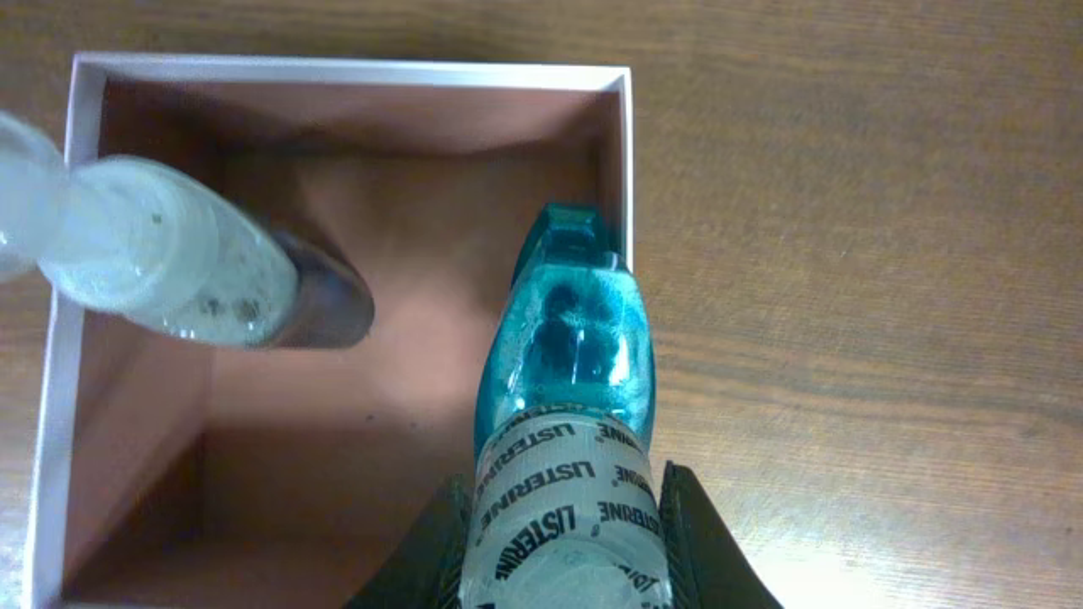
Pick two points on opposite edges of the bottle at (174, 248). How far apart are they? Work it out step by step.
Physical size ~ 4.8 cm
Edge pixels: (149, 326), (197, 182)
Size in the image = sqrt((197 - 149)**2 + (326 - 182)**2) = 152 px
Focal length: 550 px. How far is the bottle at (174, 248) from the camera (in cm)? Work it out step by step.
Distance = focal length * physical size / size in the image = 550 * 4.8 / 152 = 17.4 cm
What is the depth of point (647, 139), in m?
0.281
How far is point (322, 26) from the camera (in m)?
0.286
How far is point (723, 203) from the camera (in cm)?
27.8
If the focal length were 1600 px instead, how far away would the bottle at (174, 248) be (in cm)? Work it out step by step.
Distance = focal length * physical size / size in the image = 1600 * 4.8 / 152 = 50.5 cm
